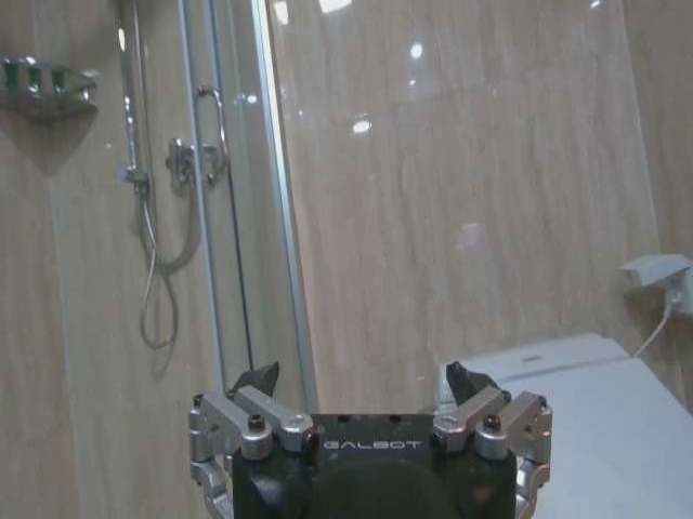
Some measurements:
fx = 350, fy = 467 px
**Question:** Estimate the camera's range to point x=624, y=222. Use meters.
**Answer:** 1.017

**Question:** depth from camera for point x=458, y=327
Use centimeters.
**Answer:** 105.1

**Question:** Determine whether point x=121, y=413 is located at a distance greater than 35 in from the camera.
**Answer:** yes

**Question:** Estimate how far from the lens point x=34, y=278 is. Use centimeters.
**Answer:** 120.1

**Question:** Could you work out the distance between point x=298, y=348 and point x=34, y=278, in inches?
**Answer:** 37.0

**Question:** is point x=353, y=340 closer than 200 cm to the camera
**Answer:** yes

